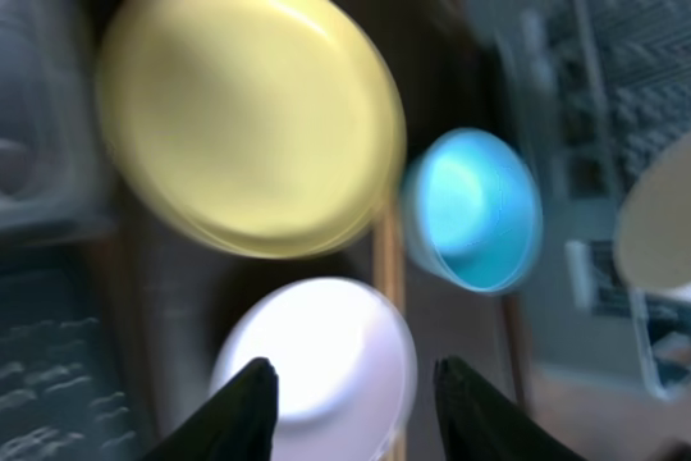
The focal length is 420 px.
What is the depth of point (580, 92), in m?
0.317
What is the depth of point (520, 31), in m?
0.345
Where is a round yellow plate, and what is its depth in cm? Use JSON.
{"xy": [252, 121], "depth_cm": 27.9}
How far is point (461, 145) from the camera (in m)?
0.321
